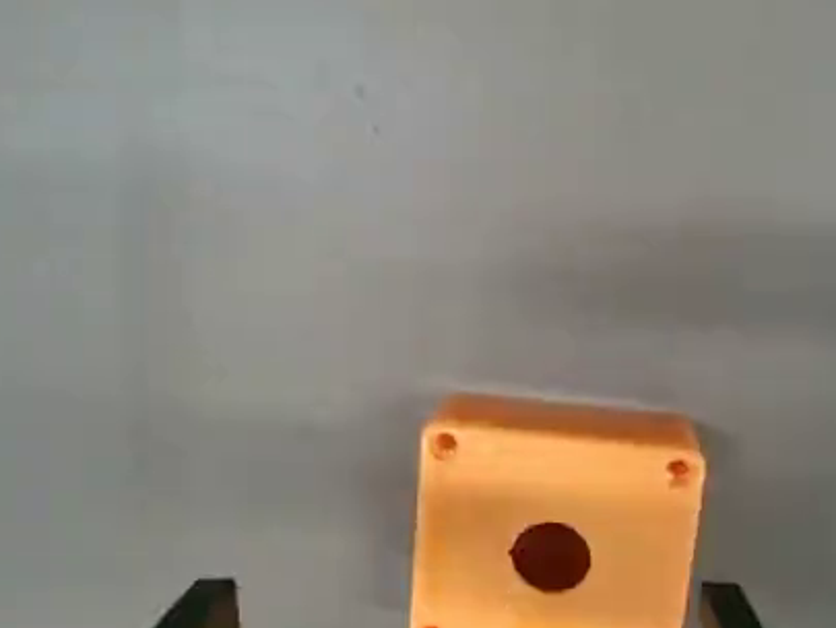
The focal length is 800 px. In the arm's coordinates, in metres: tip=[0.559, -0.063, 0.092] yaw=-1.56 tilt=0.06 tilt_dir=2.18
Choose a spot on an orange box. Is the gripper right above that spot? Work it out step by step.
Orange box: pixel (560, 509)
Spot straight below the gripper: (500, 483)
Offset right in the picture ≈ 0.016 m
Offset up in the picture ≈ -0.007 m
Picture right, in the arm's axes = (cos(yaw), sin(yaw)) = (cos(-1.56), sin(-1.56)) = (0.011, -1.000)
Picture up, in the arm's axes = (-sin(yaw), cos(yaw)) = (1.000, 0.011)
Move = offset right × picture right + offset up × picture up = 0.016 × (0.011, -1.000) + (-0.007) × (1.000, 0.011) = (-0.007, -0.016) m
Target = tip + move = (0.559, -0.063) + (-0.007, -0.016) = (0.552, -0.079) m
Distance to move = √((-0.007)² + (-0.016)²) = 0.017 m
Lined up (within 0.02 m)? 0.017 < 0.02, so yes
